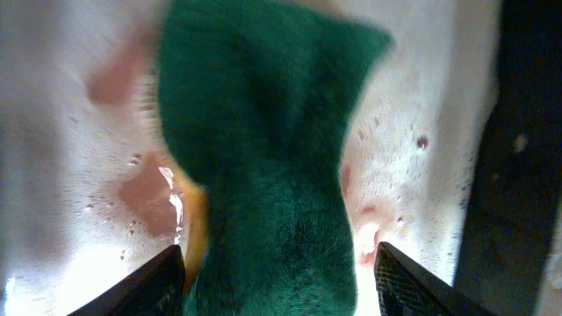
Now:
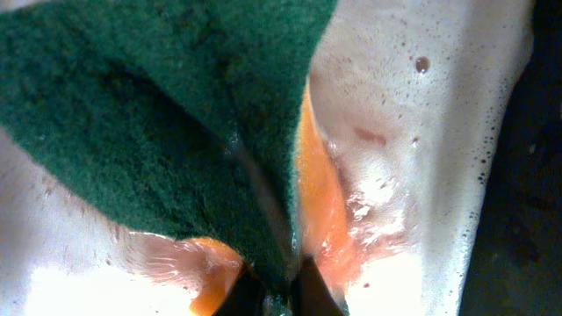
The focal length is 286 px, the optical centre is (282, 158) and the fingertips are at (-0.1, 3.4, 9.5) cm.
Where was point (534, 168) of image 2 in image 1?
[500, 190]
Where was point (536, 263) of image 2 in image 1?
[503, 274]
